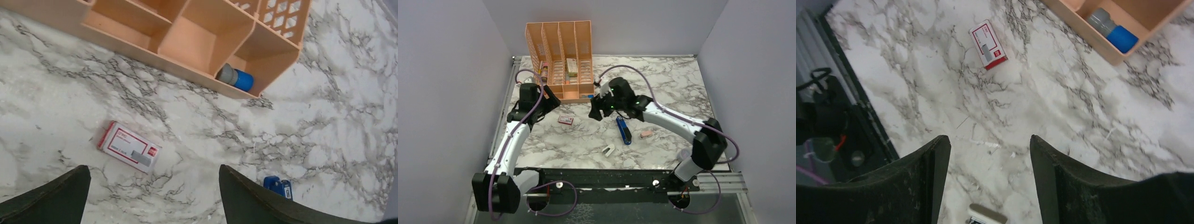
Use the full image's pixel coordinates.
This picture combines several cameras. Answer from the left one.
Before I go further, how long is the box seen at 129,146? Tell me briefly. The longest visible dimension of the box seen at 129,146 is 0.070 m.
What gripper opening do I need for the box seen at 129,146? Tell me briefly. The box seen at 129,146 is roughly 0.035 m across.
camera to the box seen at 129,146 distance pls
Tell me briefly. From the lens, the box seen at 129,146 is about 0.286 m away.
